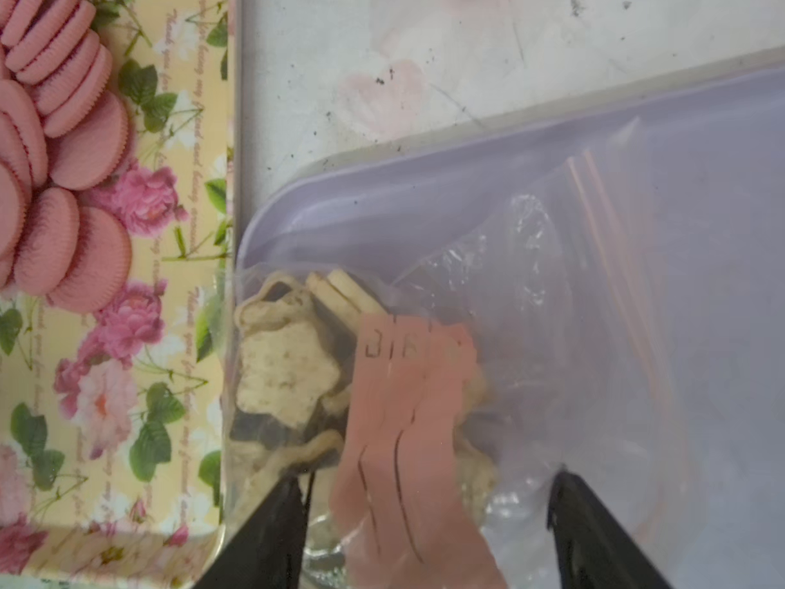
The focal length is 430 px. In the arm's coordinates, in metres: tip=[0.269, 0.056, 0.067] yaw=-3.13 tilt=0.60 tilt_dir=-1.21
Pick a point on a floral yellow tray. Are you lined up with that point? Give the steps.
Floral yellow tray: at (22, 428)
Spot straight below the gripper: (469, 419)
Gap right in the picture: about -0.197 m
Gap up in the picture: about -0.017 m
Picture right, in the arm's axes = (cos(yaw), sin(yaw)) = (cos(-3.13), sin(-3.13)) = (-1.000, -0.012)
Picture up, in the arm's axes = (-sin(yaw), cos(yaw)) = (0.012, -1.000)
Move = gap right * picture right + gap up * picture up = -0.197 * (-1.000, -0.012) + (-0.017) * (0.012, -1.000) = (0.197, 0.019) m
Target = tip + move = (0.269, 0.056) + (0.197, 0.019) = (0.466, 0.075) m
Length of the move = sqrt(0.197^2 + 0.019^2) = 0.198 m
Lined up (within 0.02 m)? 0.198 >= 0.02, so no
